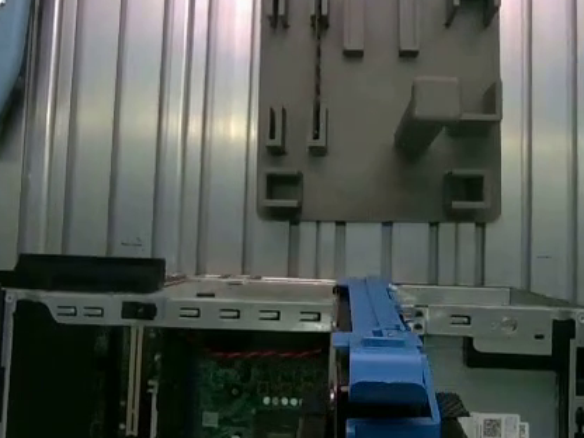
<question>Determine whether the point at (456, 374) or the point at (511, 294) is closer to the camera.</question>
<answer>the point at (456, 374)</answer>
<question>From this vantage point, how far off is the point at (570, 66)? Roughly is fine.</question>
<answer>around 463 millimetres</answer>
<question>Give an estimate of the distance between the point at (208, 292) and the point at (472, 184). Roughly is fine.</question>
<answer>around 227 millimetres</answer>
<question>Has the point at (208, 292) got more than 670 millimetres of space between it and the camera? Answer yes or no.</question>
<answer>no</answer>
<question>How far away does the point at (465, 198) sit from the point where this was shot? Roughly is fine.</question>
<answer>around 441 millimetres</answer>
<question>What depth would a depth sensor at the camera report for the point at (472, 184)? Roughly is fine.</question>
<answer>around 433 millimetres</answer>
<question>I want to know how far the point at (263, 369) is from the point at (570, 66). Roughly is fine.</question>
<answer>around 371 millimetres</answer>
